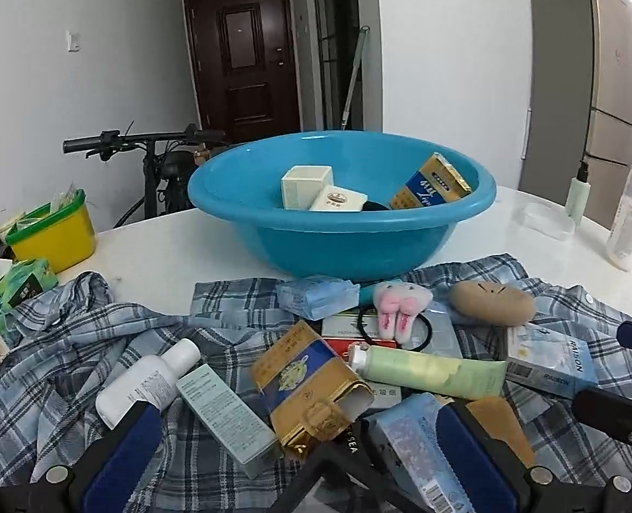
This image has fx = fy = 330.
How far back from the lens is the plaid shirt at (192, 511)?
about 144 mm

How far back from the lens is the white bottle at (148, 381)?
about 191 mm

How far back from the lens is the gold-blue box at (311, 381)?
about 174 mm

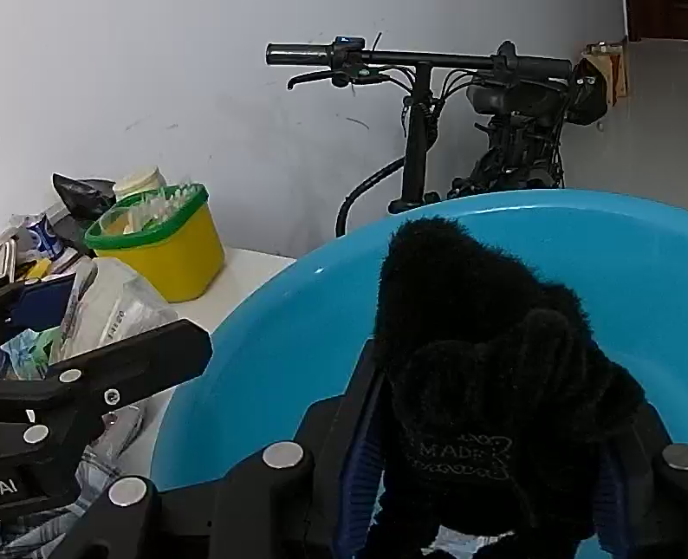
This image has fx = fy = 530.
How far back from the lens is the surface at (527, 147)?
about 1280 mm

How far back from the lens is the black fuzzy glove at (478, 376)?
about 81 mm

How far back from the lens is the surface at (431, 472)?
about 92 mm

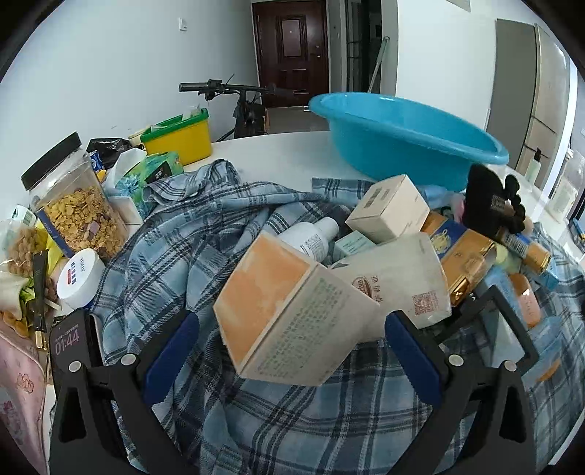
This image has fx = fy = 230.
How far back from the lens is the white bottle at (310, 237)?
about 174 mm

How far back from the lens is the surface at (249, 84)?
about 2482 mm

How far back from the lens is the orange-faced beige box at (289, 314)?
about 85 mm

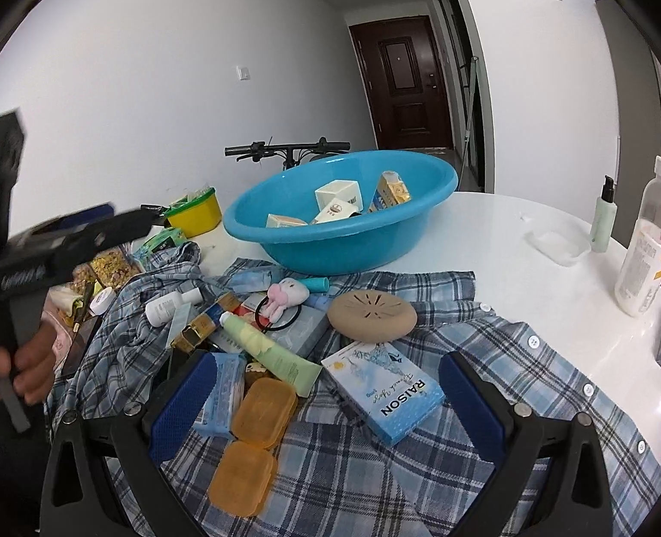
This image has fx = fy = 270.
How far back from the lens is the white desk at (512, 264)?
about 282 mm

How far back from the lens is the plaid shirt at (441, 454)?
about 140 mm

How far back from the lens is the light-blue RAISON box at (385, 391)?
about 172 mm

